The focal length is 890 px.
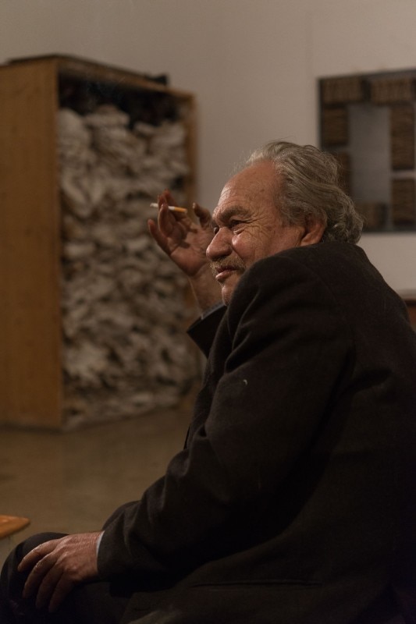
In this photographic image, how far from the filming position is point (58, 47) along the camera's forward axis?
573cm

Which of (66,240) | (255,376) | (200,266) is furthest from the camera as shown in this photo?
(66,240)

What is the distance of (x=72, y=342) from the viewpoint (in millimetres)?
5152

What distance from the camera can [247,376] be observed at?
4.03ft

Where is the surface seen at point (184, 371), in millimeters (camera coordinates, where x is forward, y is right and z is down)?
(5879, -154, 394)

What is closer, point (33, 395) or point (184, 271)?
point (184, 271)

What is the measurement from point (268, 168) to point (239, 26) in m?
4.25

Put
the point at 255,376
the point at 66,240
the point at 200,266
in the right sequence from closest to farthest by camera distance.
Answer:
the point at 255,376, the point at 200,266, the point at 66,240

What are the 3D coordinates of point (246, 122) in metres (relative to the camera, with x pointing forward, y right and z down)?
(5.68, 0.24, -1.21)

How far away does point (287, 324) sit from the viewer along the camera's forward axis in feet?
4.03

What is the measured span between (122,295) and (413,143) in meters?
1.96

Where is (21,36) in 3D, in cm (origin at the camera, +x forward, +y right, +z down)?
(558, -117, -173)

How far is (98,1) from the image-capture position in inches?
226

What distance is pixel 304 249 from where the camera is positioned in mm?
1317

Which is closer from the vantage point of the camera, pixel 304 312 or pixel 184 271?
pixel 304 312

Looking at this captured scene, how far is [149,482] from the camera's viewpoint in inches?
154

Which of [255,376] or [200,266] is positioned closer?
[255,376]

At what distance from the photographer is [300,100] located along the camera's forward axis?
18.0 ft

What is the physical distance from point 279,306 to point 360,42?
4.34 m

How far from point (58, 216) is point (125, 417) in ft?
4.31

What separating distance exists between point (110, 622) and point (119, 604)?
0.04 metres

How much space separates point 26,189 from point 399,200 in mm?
2157

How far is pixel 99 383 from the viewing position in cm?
526
